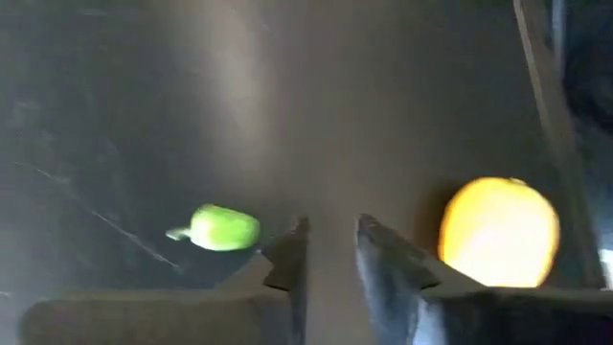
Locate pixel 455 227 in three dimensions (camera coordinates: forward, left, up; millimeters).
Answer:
(190, -90, -32)

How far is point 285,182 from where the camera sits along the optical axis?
203 mm

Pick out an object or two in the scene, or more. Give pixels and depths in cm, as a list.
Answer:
- yellow fruit (499, 233): 17.4 cm

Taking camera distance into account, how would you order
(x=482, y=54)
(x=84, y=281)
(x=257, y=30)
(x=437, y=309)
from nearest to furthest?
(x=437, y=309) < (x=84, y=281) < (x=257, y=30) < (x=482, y=54)

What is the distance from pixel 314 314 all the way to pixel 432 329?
0.521 ft

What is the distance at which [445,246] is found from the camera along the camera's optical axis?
19.5 cm

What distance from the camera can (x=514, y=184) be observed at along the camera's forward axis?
0.615 ft

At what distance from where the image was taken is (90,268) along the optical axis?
0.593 ft

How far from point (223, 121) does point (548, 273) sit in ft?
0.84

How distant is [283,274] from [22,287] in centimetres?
19.7

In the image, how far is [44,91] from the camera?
18.5cm

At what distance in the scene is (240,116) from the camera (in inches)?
7.98

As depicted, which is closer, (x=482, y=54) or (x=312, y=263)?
(x=312, y=263)

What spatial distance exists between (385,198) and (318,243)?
0.06 metres

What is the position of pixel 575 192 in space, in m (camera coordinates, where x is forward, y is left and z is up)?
(0.236, -0.205, -0.013)

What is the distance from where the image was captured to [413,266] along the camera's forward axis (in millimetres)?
68

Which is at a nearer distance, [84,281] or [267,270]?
[267,270]

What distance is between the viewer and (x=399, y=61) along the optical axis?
0.736ft
